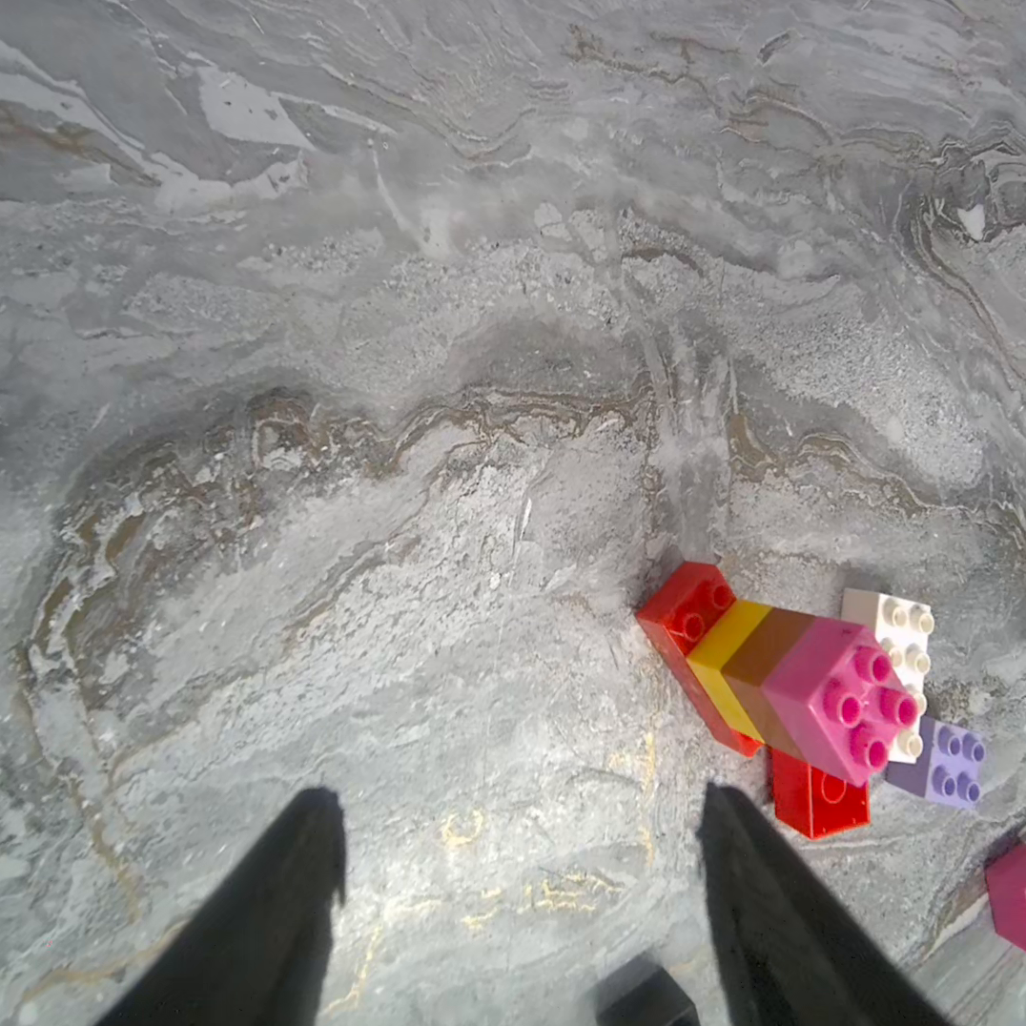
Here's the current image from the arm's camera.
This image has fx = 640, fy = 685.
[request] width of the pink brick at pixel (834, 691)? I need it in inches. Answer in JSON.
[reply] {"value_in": 1.4}
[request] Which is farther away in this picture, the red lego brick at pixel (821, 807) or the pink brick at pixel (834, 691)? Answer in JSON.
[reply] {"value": "red lego brick"}
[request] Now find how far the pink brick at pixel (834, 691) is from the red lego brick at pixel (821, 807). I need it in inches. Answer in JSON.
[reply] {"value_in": 3.8}
